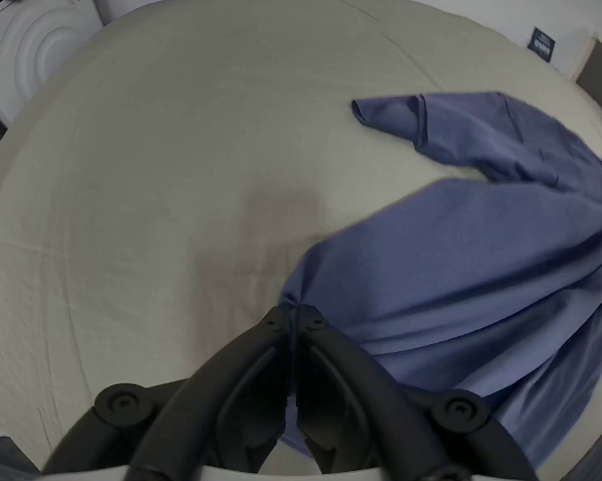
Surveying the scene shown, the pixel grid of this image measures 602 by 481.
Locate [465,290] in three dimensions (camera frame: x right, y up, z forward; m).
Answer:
(0.118, -0.040, 0.145)

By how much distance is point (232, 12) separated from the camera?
309 mm

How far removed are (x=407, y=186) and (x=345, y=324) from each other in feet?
0.33

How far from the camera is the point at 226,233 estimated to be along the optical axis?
142 millimetres

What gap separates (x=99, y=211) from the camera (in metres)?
0.15

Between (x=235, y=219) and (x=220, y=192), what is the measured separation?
0.02 meters

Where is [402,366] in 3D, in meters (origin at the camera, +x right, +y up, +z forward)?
(0.066, -0.084, 0.136)

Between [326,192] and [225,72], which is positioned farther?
[225,72]

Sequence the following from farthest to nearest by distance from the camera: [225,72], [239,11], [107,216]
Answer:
[239,11], [225,72], [107,216]

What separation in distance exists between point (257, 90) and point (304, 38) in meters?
0.15

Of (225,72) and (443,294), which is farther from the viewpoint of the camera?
(225,72)

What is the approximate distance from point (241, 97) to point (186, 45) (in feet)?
0.66

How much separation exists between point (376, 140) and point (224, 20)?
15.34 inches

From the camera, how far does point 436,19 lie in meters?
0.36

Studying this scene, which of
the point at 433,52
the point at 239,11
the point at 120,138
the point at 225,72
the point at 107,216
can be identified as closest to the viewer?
the point at 107,216

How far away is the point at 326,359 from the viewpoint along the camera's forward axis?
0.249 feet

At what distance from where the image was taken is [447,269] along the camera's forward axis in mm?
146

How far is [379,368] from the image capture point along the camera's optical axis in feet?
0.22

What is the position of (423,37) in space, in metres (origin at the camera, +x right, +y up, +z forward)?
(0.220, 0.342, 0.276)

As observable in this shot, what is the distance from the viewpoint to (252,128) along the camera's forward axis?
0.567 ft

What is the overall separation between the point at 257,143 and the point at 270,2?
0.48 meters

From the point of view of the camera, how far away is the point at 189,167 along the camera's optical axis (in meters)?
0.16

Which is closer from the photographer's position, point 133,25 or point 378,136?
point 378,136
